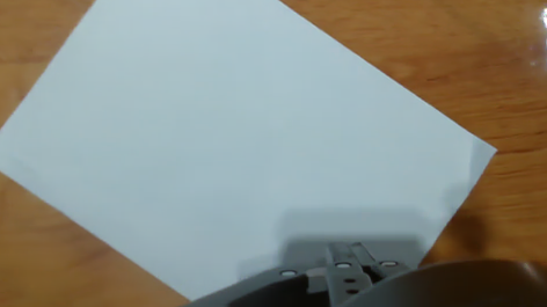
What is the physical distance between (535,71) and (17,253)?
392mm

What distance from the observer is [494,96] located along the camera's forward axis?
1.267 feet

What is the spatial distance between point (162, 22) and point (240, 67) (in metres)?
0.064

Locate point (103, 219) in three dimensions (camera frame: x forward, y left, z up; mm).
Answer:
(368, 120, -47)

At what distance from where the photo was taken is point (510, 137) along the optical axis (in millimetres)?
387

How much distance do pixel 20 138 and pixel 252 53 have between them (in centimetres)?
17.3

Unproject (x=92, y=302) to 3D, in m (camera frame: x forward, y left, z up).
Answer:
(0.368, 0.127, -0.105)

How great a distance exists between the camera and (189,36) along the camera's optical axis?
1.214 feet

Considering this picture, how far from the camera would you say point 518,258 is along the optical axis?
39.0cm

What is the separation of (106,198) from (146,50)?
4.29 inches

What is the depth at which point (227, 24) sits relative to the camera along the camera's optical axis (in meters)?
0.372

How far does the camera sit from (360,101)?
0.380 meters

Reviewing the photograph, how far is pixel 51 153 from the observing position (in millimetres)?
365

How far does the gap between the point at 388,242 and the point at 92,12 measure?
0.879 feet

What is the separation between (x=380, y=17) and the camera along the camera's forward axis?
38.0 cm

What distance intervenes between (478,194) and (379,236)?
0.257 ft

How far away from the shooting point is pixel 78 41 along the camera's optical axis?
0.365 metres

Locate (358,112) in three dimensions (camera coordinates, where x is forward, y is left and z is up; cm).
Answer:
(38.0, -6.2, 2.9)
